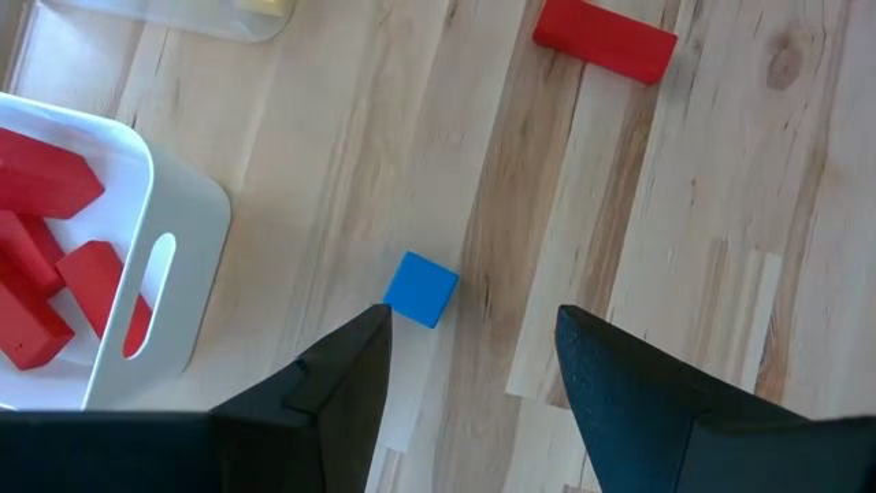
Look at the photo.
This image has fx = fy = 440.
**What does the small blue cube measure across?**
About 1.2 inches across.

**Which of these two is further from the camera: the white bin seen at 159,214, the red bar block seen at 582,29?**
The more distant is the red bar block.

**How far off is the small blue cube from whoever took this picture?**
Roughly 8.9 inches from the viewpoint.

